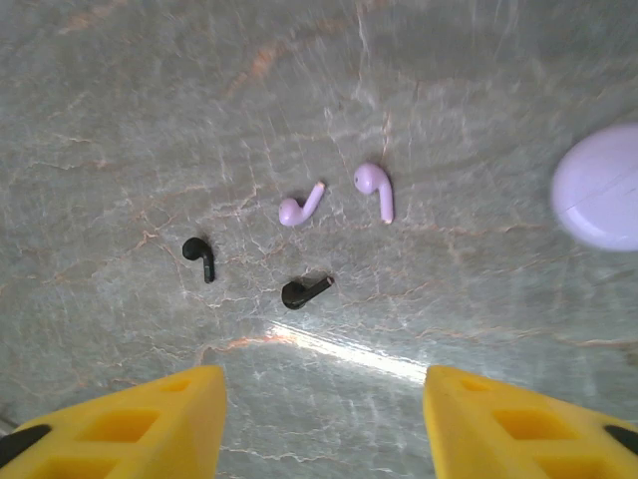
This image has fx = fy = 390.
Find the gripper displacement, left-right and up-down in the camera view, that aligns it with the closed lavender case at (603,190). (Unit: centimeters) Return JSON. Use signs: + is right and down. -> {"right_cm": 10.8, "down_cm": -2.3}
